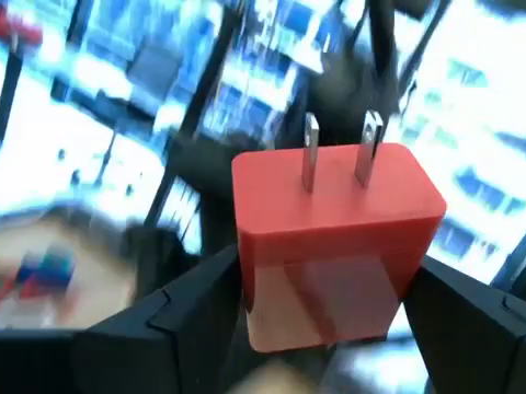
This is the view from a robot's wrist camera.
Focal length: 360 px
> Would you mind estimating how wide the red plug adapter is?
4.4 centimetres
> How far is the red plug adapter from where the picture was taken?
7.7 centimetres
